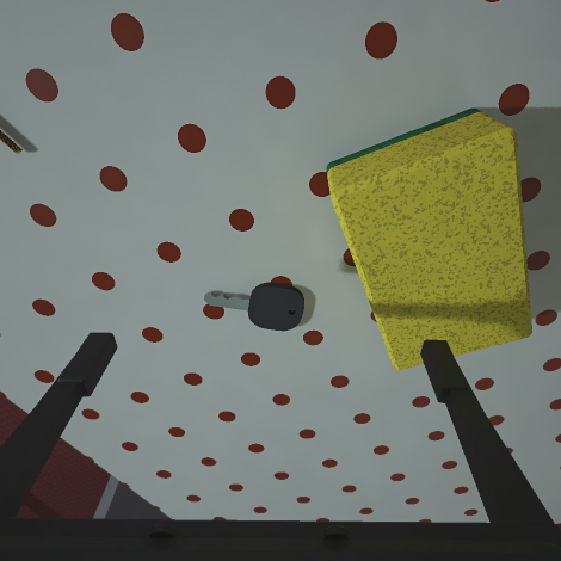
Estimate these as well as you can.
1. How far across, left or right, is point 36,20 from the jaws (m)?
Maybe 0.077 meters left.
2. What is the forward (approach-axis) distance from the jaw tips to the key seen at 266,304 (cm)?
Looks like 5.1 centimeters.
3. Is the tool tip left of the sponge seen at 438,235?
yes
